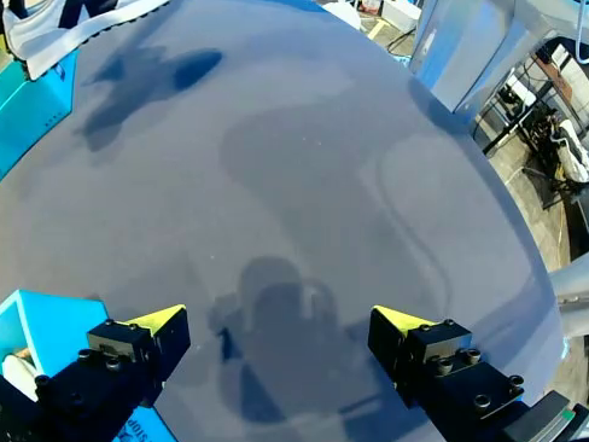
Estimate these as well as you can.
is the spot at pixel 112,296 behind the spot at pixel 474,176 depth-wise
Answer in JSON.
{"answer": false}
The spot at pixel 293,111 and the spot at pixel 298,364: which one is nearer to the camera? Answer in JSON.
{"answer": "spot at pixel 298,364"}
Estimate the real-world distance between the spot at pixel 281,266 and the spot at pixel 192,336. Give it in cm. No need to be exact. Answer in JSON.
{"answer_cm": 13}
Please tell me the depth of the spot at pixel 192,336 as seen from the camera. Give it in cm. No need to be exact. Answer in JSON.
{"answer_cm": 25}
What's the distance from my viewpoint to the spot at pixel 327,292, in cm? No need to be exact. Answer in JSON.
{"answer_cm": 28}
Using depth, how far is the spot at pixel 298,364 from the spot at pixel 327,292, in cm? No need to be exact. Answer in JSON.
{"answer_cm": 9}
